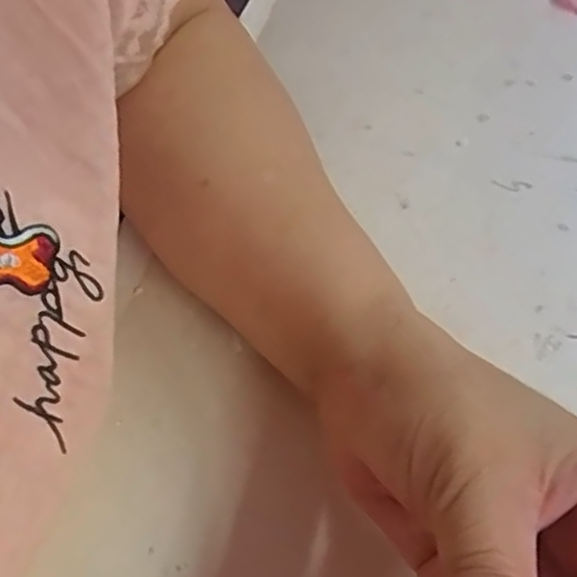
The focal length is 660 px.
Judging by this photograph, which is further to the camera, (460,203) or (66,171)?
(460,203)

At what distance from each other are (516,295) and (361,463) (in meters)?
0.138

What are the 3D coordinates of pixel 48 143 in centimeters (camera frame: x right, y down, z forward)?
(-7.5, -4.5, 20.6)

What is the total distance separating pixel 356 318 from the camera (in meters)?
0.206

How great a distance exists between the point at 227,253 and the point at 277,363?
0.147ft

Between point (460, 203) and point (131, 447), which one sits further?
point (460, 203)

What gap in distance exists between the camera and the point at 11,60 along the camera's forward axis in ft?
0.629

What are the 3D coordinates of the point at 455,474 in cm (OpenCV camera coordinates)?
(4.1, 4.6, 16.0)

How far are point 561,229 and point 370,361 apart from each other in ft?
0.578

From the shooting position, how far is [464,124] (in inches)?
14.73

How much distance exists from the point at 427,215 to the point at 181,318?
0.429ft

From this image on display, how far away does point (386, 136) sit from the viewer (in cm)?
35.9

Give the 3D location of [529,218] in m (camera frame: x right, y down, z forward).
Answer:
(0.120, -0.035, 0.325)

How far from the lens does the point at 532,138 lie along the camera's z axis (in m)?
0.362

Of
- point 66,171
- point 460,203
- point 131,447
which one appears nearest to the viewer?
point 66,171

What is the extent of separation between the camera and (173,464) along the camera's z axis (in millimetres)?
239

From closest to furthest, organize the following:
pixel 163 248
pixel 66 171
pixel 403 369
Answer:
pixel 403 369, pixel 66 171, pixel 163 248

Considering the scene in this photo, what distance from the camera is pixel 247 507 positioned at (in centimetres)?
22.9

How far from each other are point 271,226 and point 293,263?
0.018 m

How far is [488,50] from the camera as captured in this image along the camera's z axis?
1.367 ft

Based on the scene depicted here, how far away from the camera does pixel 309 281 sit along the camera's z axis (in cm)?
21.8

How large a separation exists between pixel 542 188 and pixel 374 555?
0.689 ft
